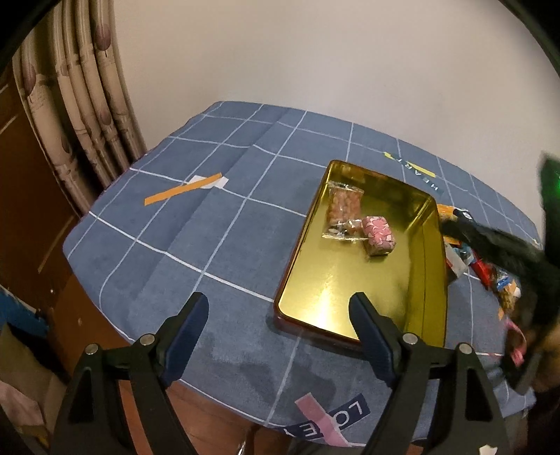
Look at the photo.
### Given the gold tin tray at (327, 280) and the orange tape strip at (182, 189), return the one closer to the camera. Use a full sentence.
Weighing the gold tin tray at (327, 280) against the orange tape strip at (182, 189) for camera distance, the nearer is the gold tin tray.

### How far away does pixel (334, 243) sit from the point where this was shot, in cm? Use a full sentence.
In camera coordinates, pixel (334, 243) has a depth of 26.9 cm.

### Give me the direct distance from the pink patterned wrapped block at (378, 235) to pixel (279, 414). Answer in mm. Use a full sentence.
A string stretched from the pink patterned wrapped block at (378, 235) to pixel (279, 414) would measure 231 mm.

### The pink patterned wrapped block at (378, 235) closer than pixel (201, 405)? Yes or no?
yes

